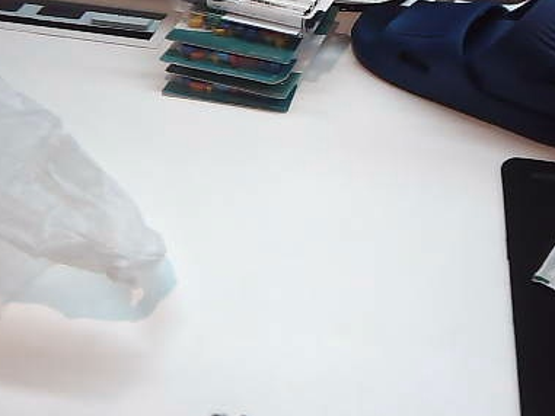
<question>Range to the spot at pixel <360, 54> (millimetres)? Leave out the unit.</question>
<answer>692</answer>
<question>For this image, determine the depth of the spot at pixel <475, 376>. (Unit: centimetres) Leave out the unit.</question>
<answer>43.5</answer>
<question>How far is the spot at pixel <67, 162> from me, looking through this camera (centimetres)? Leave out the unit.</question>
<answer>44.8</answer>
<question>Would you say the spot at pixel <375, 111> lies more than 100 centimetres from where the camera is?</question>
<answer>No.</answer>
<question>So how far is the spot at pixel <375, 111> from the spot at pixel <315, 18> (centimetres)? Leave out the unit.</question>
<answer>10.7</answer>
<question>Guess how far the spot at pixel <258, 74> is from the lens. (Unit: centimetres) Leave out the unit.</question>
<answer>63.3</answer>
